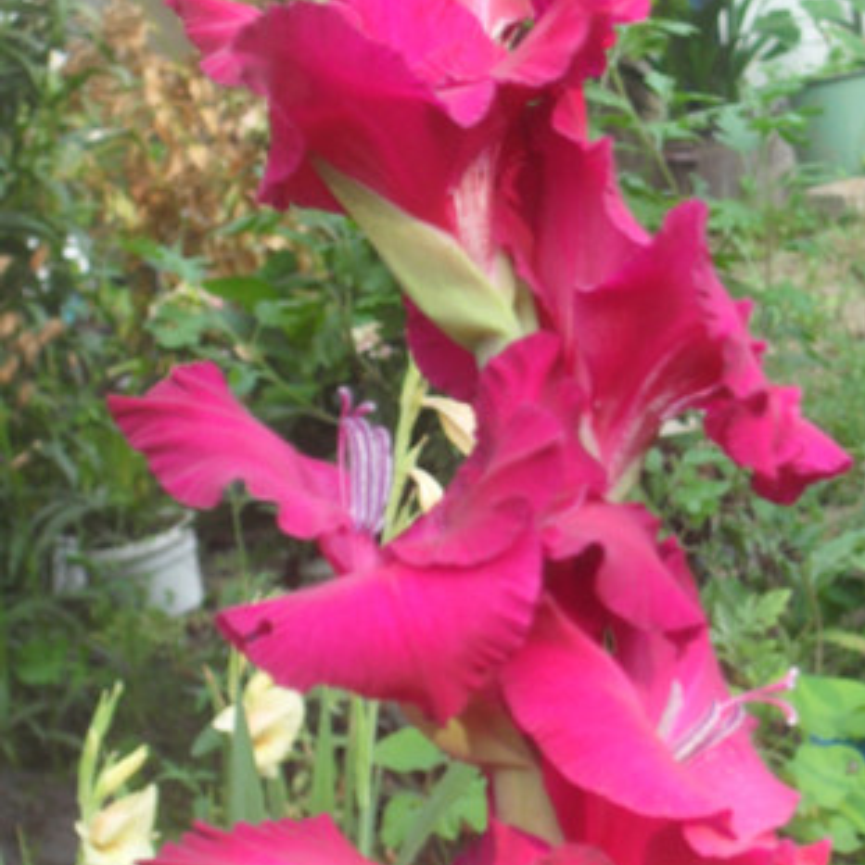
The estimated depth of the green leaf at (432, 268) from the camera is 63.1 cm.
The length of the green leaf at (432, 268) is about 5.8 cm.
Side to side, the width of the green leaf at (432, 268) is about 1.6 cm.
